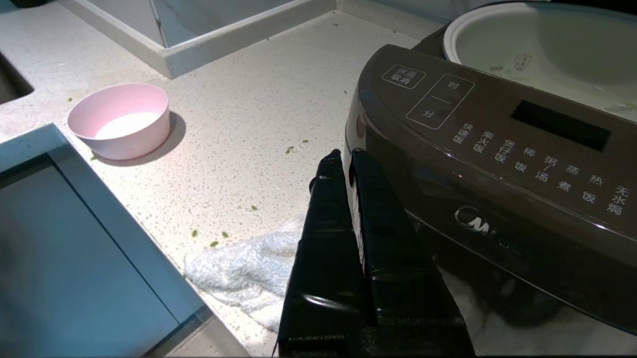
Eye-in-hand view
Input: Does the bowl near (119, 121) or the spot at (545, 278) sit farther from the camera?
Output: The bowl near (119, 121) is deeper.
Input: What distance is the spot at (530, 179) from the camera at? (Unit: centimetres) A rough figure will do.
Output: Roughly 15 centimetres from the viewpoint.
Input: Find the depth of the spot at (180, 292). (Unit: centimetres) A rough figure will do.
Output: Somewhere near 94 centimetres.
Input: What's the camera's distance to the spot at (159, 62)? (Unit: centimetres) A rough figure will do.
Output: About 57 centimetres.
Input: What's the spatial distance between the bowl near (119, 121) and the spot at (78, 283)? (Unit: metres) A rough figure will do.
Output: roughly 0.40 metres
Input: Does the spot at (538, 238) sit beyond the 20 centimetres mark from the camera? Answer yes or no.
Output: No
